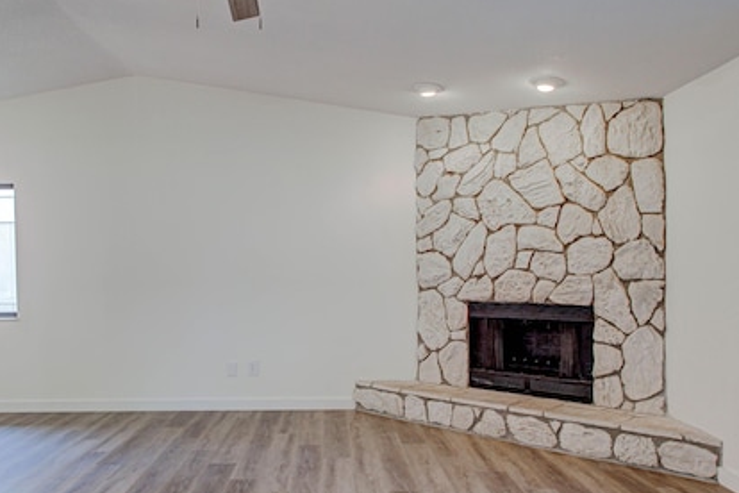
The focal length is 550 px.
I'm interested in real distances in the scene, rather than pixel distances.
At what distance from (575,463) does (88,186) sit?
14.8 ft

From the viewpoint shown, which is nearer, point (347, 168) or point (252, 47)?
point (252, 47)

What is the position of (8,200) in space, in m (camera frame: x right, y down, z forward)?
(-3.32, -0.42, 4.79)

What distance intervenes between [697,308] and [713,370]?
0.42 meters

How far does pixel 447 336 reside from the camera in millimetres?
4772

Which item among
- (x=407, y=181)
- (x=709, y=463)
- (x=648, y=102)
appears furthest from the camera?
(x=407, y=181)

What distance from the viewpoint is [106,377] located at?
15.4 ft

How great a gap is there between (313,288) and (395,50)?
2175 mm

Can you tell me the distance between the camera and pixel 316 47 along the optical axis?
12.1 ft

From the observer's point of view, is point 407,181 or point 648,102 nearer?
point 648,102

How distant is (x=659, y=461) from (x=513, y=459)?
876mm

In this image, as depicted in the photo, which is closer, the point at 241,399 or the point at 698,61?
the point at 698,61

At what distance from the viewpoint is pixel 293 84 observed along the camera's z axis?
454 centimetres

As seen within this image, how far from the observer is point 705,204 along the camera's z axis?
3.68 metres

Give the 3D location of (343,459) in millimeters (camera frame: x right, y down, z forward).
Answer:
(-180, 1430, 3561)

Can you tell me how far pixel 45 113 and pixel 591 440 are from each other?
17.0 feet

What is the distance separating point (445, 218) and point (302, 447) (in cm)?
227

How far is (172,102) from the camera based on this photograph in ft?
16.1

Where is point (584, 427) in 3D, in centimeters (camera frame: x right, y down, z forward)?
(145, 124, 377)

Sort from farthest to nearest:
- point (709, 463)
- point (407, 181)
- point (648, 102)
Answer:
point (407, 181) > point (648, 102) > point (709, 463)

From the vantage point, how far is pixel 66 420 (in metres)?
4.36

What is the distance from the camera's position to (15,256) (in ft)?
15.4

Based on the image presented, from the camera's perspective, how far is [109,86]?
4.87 m
